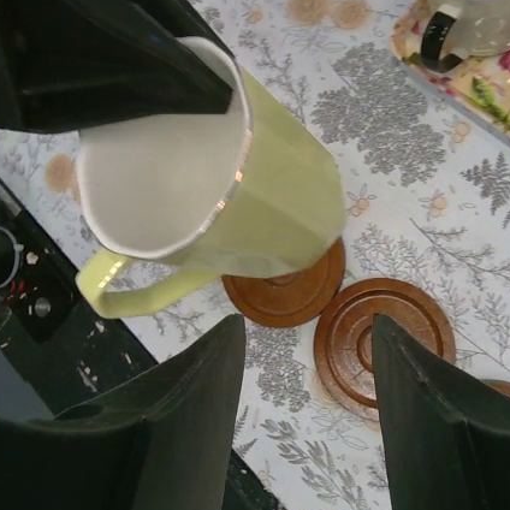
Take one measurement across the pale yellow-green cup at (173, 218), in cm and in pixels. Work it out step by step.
Physical size ≈ 11.0 cm
Edge pixels: (87, 300), (287, 113)
Size in pixels = √((287 - 87)² + (300 - 113)²) = 274 px
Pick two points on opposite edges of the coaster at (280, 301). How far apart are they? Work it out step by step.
Physical size ≈ 9.5 cm
Edge pixels: (237, 308), (343, 274)
Size in pixels = √((343 - 237)² + (308 - 274)²) = 111 px
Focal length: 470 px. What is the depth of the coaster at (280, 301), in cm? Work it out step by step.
Distance = focal length × physical size / size in pixels = 470 × 9.5 / 111 = 40.2 cm
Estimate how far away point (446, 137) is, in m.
0.37
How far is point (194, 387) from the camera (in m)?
0.09
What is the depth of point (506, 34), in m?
0.32
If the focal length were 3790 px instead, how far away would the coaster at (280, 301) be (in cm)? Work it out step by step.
Distance = focal length × physical size / size in pixels = 3790 × 9.5 / 111 = 324.4 cm
